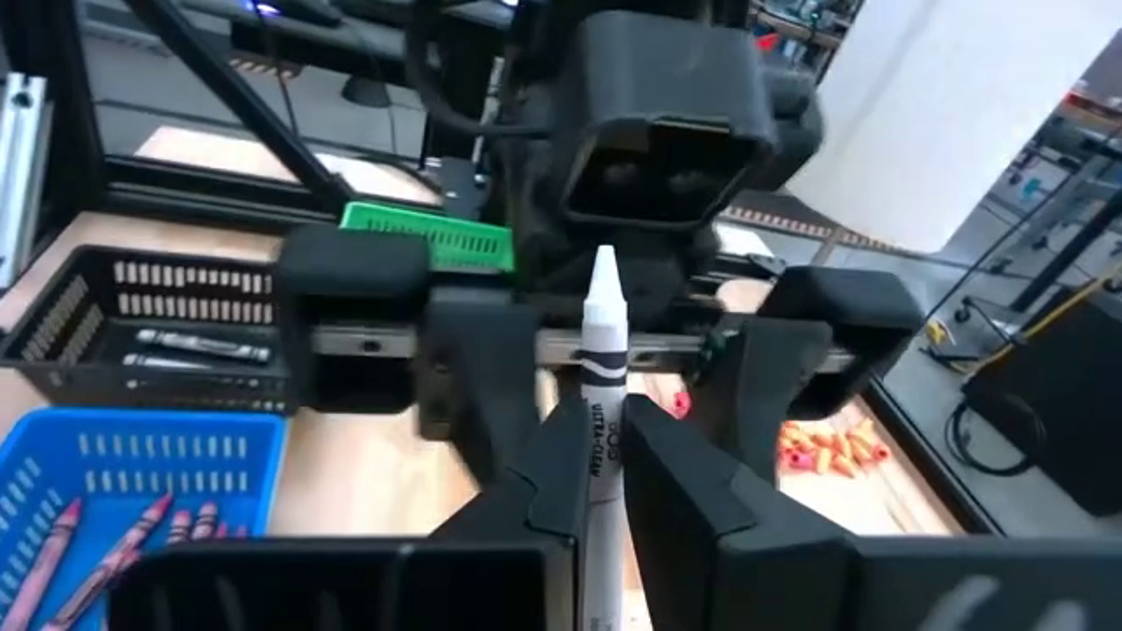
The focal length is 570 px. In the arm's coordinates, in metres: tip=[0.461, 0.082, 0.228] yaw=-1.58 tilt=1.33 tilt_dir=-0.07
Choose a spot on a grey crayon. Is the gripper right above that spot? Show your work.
Grey crayon: at (603, 377)
Where the gripper would land: (614, 415)
Gap right in the image ≈ -0.006 m
Gap up in the image ≈ -0.001 m
Image right, in the arm's axes = (cos(yaw), sin(yaw)) = (cos(-1.58), sin(-1.58)) = (-0.009, -1.000)
Image up, in the arm's axes = (-sin(yaw), cos(yaw)) = (1.000, -0.009)
Move = gap right × image right + gap up × image up = -0.006 × (-0.009, -1.000) + (-0.001) × (1.000, -0.009) = (-0.001, 0.006) m
New position = tip + move = (0.461, 0.082) + (-0.001, 0.006) = (0.460, 0.088) m
Distance to move = √((-0.001)² + 0.006²) = 0.006 m
Lined up (within 0.02 m)? 0.006 < 0.02, so yes
